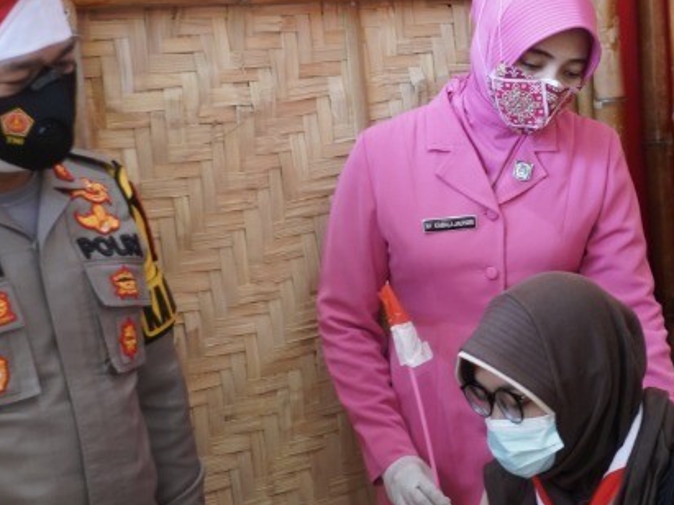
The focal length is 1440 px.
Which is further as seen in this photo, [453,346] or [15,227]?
[453,346]

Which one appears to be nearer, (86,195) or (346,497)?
(86,195)

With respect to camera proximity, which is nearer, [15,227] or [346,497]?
[15,227]

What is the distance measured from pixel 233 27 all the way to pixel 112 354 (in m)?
0.95

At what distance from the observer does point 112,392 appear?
254 cm

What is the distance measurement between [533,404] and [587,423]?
0.10 meters

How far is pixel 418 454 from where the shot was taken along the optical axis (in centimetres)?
304

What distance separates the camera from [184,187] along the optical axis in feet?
10.3

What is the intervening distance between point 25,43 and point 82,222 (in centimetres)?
33

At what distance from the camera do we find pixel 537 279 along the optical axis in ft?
7.86

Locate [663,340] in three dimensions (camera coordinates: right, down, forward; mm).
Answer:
(698, 189, 3039)

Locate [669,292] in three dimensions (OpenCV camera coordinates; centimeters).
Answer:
(89, 11, 378)

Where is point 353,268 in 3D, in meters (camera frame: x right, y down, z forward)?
(0.04, 0.03, 3.04)

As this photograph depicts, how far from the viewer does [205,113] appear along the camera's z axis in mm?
3171

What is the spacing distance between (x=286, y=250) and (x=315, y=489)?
21.9 inches

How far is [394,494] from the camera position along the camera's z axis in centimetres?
293

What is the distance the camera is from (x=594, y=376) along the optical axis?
7.56 feet

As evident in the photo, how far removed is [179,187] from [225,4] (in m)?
0.41

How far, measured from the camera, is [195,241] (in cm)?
316

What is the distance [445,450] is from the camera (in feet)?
9.90

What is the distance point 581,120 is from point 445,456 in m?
0.80
